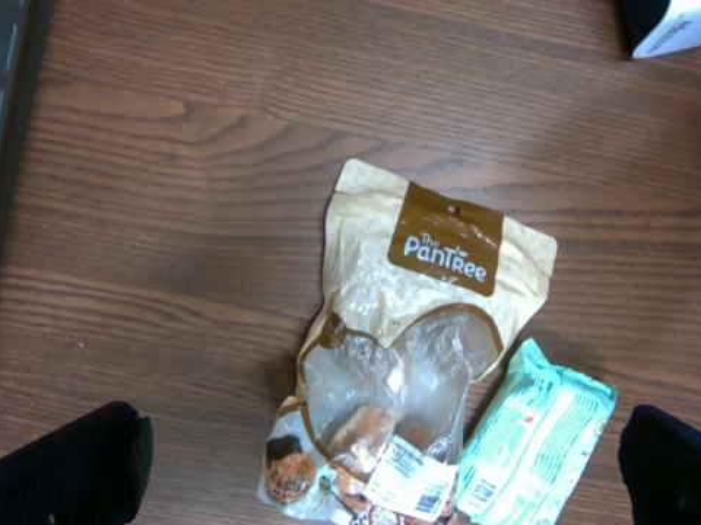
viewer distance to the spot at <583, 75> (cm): 32.1
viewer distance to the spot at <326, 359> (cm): 29.0
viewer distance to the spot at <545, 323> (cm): 32.2
